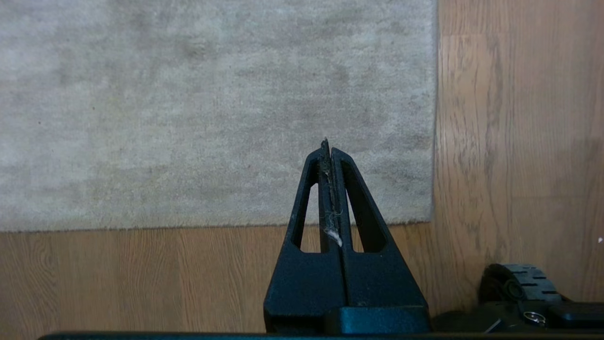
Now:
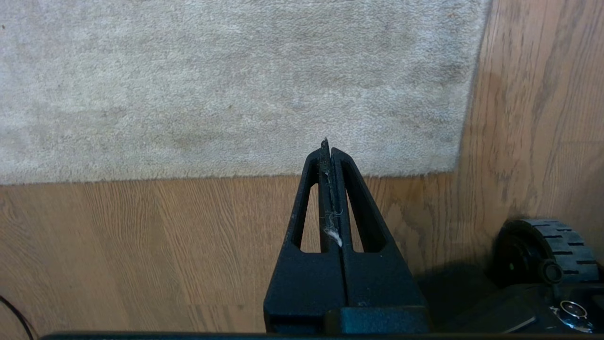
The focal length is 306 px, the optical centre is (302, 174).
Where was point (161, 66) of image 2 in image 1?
[200, 135]
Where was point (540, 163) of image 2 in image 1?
[501, 215]
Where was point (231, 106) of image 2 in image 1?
[250, 165]
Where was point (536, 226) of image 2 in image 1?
[505, 266]
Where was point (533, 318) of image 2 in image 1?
[499, 320]
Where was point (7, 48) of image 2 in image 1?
[92, 123]
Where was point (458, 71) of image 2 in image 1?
[421, 140]
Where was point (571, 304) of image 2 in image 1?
[532, 314]
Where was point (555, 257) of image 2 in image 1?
[523, 287]
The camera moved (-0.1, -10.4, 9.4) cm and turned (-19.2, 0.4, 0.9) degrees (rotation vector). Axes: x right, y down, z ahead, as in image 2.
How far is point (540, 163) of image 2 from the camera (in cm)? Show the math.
In image 1: (501, 215)
Lens distortion: small
Corrected for the turn = (501, 215) rotated by (19.2, -0.4, -0.9) degrees = (500, 108)
Shift in y = 108 - 163 = -55 px
Pixels from centre = 108 - 174 = -66 px
Depth = (focal length * move down - pixels from centre * move ahead) / shift = (306 * (-10.4) - (-66) * 9.4) / (-55) = (-3182.4 - (-620.4)) / (-55) = -2562 / (-55) = 46.6 cm
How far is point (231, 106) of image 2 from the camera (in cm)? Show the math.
In image 1: (250, 165)
Lens distortion: small
Corrected for the turn = (250, 165) rotated by (19.2, -0.4, -0.9) degrees = (243, 58)
Shift in y = 58 - 106 = -48 px
Pixels from centre = 58 - 174 = -116 px
Depth = (focal length * move down - pixels from centre * move ahead) / shift = (306 * (-10.4) - (-116) * 9.4) / (-48) = (-3182.4 - (-1090.4)) / (-48) = -2092 / (-48) = 43.6 cm
